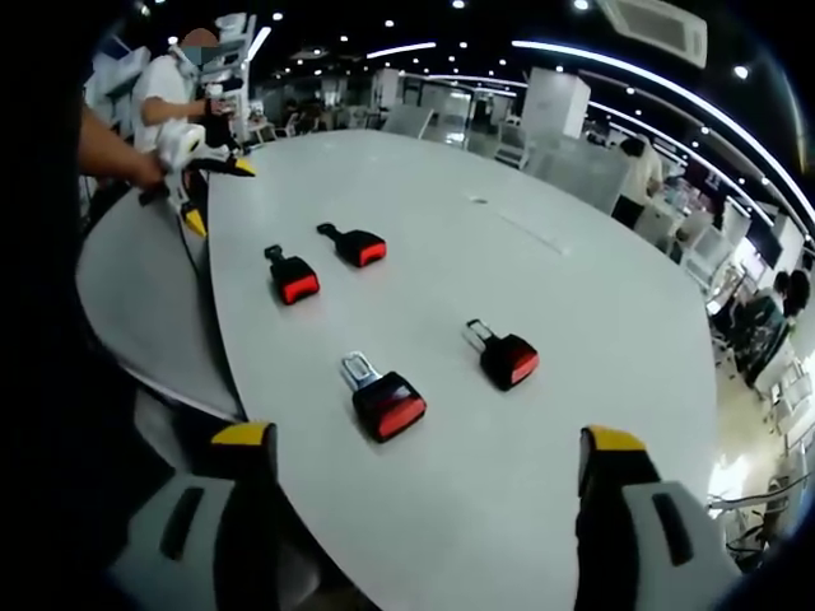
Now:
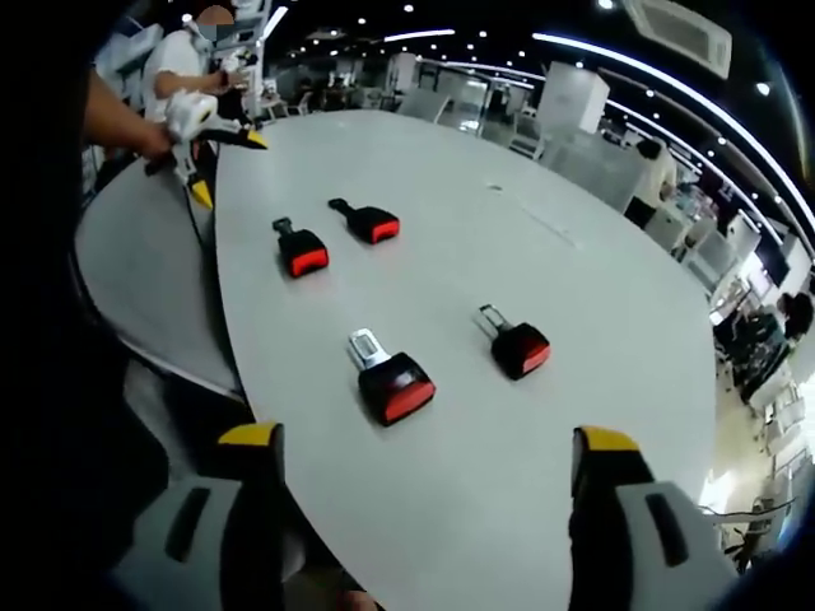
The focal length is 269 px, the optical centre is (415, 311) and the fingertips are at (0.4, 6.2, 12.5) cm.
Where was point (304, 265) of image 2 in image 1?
[296, 292]
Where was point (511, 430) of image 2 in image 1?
[503, 439]
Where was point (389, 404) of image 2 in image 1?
[382, 421]
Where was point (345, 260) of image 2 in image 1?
[335, 284]
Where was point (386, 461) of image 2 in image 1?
[382, 475]
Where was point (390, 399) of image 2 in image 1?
[383, 416]
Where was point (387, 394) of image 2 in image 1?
[380, 412]
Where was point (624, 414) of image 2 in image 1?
[620, 414]
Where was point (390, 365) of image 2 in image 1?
[382, 385]
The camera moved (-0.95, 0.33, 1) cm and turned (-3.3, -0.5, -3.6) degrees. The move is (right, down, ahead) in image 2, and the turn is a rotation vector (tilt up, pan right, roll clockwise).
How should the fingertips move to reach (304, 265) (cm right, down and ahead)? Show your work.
Match in image 1: (296, 292)
Lens distortion: small
Corrected for the turn = (296, 292) rotated by (3.3, 0.5, 3.6) degrees = (300, 269)
Parallax in x = 300 - 304 = -4 px, too small to triangulate
Depth ≈ 28.4 cm
Right of the camera ≈ -12.5 cm
Down from the camera ≈ -5.2 cm
From the fingertips = (right, down, depth) - fingertips = (-12.5, -5.2, 28.4) - (0.4, 6.2, 12.5) = (-12.9, -11.4, 15.9) cm
Would the fingertips close on that exact spot? no
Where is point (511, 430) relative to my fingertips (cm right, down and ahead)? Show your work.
Match in image 1: (503, 439)
Lens distortion: too large to triangulate
Depth ≈ 20.6 cm
Right of the camera ≈ 8.3 cm
Down from the camera ≈ 10.4 cm
From the fingertips = (right, down, depth) - fingertips = (8.3, 10.4, 20.6) - (0.4, 6.2, 12.5) = (7.9, 4.2, 8.1) cm
Would the fingertips close on that exact spot? no
